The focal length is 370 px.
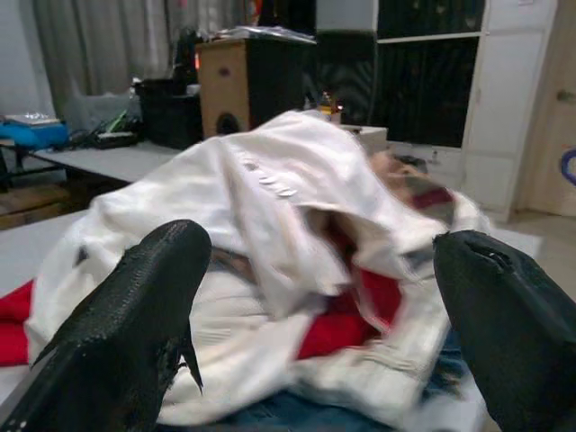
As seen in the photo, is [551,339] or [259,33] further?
[259,33]

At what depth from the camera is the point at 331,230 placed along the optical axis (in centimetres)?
29.9

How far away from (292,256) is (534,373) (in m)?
0.212

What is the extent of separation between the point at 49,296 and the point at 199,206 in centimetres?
12.9

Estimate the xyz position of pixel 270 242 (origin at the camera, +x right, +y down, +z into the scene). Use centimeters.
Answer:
(-1.6, 2.0, 27.4)

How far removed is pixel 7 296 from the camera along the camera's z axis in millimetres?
406

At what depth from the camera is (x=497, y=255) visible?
0.258ft

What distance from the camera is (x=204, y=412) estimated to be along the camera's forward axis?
0.732 ft

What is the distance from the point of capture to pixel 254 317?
0.908 ft

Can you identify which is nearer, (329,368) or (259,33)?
(329,368)

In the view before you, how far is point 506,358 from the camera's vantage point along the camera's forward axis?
0.070m

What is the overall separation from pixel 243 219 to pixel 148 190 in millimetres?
94

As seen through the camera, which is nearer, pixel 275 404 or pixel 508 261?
pixel 508 261

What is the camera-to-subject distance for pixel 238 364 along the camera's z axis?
9.82 inches

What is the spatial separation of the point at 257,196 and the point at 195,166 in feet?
0.220

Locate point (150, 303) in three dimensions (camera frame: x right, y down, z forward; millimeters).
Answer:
(-26, 16, 67)

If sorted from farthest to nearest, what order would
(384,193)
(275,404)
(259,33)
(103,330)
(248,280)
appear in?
(259,33) > (384,193) > (248,280) > (275,404) > (103,330)

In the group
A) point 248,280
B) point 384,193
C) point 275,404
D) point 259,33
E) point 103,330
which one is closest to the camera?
point 103,330

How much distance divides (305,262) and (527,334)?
21.1 cm

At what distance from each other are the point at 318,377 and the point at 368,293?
77 mm

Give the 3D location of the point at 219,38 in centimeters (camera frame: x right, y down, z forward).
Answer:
(-19.9, -48.8, 100.5)

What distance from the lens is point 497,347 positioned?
0.073 metres

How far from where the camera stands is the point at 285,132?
0.377 meters
